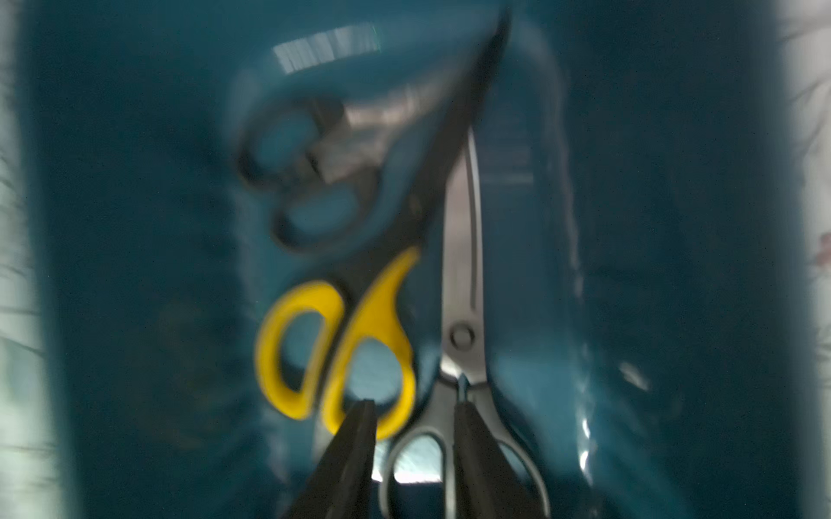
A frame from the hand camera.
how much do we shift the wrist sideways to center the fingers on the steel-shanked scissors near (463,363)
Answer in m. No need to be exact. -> Something like 0.02 m right.
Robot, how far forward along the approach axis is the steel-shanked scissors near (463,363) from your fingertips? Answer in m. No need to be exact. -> 0.03 m more.
